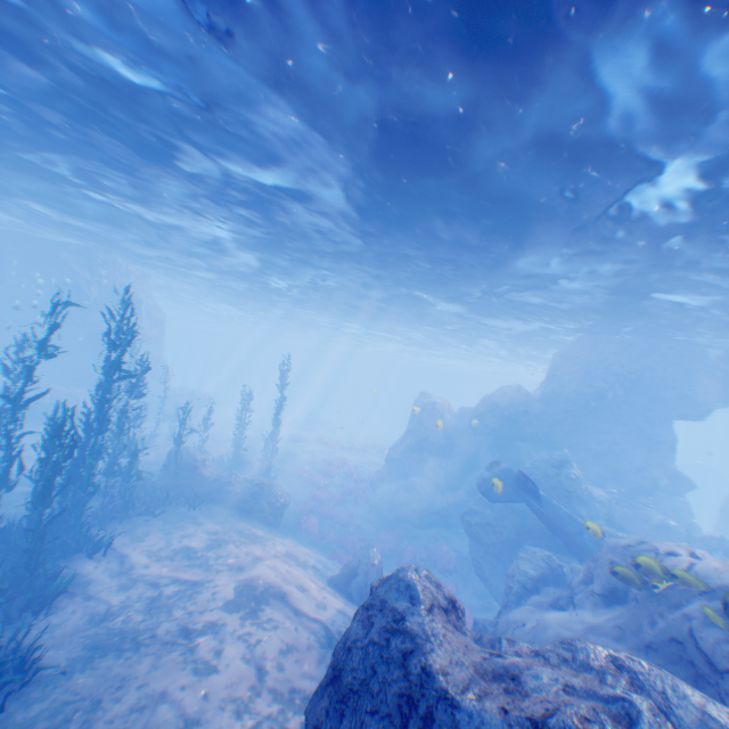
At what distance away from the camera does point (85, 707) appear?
235 inches

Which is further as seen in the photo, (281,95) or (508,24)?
(281,95)

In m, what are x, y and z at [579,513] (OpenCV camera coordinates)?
(10.78, 7.46, 18.30)

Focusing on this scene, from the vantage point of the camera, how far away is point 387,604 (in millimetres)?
5582

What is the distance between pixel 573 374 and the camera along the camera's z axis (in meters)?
23.6

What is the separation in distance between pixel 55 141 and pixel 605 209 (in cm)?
1759

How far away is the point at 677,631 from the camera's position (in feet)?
22.2

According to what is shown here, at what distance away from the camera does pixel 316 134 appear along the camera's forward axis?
9.41m

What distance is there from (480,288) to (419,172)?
1032 centimetres

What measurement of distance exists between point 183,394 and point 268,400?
36577mm

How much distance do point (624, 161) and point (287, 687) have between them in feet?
42.5

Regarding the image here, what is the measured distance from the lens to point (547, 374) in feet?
82.7

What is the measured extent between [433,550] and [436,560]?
649 mm

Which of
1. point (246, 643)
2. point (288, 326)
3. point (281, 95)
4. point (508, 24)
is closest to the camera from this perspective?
point (508, 24)

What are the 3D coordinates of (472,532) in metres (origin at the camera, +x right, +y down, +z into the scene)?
(5.13, 8.00, 17.36)

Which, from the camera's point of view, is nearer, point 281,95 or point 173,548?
point 281,95

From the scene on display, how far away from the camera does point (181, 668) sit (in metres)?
6.77

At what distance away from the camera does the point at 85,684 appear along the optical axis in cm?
654

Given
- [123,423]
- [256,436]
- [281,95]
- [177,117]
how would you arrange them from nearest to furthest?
[281,95] → [177,117] → [123,423] → [256,436]

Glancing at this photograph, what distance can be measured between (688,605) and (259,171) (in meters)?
15.2

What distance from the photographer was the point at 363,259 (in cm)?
1812

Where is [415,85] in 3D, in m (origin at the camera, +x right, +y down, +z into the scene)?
(1.02, -5.61, 7.35)

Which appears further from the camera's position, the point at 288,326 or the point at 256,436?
the point at 288,326
